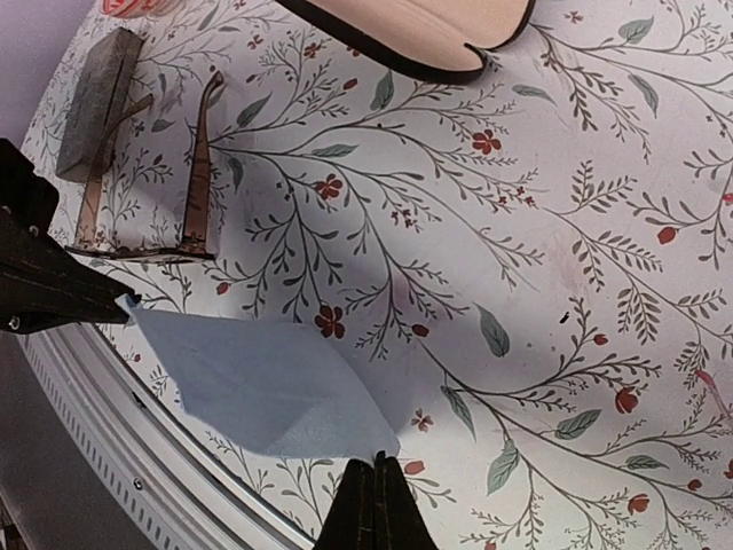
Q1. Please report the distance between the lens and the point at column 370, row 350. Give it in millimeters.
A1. Its depth is about 194 mm.

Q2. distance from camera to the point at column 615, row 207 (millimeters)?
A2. About 158 mm.

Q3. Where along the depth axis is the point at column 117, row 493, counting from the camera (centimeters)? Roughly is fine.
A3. Roughly 26 cm.

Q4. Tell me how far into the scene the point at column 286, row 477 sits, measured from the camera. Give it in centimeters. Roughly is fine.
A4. Close to 20 cm.

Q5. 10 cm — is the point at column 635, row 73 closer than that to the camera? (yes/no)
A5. no

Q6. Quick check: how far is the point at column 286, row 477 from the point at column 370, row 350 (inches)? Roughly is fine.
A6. They're about 4 in apart.

